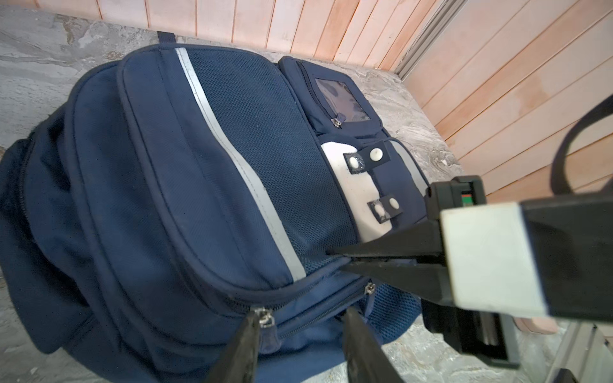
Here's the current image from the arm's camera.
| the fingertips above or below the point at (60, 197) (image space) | below |
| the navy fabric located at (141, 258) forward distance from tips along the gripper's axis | 40 mm |
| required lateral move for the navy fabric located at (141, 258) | left |
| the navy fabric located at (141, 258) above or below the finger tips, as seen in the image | above |
